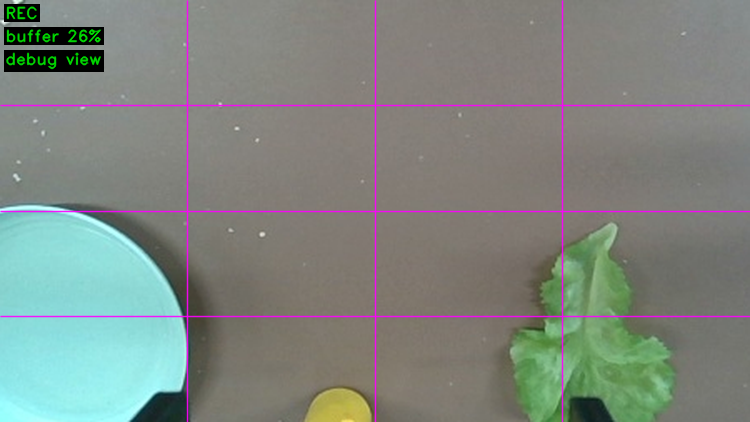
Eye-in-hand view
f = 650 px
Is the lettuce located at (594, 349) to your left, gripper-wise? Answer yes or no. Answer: no
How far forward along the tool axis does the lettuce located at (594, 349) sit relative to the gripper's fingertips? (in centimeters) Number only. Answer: 28.6
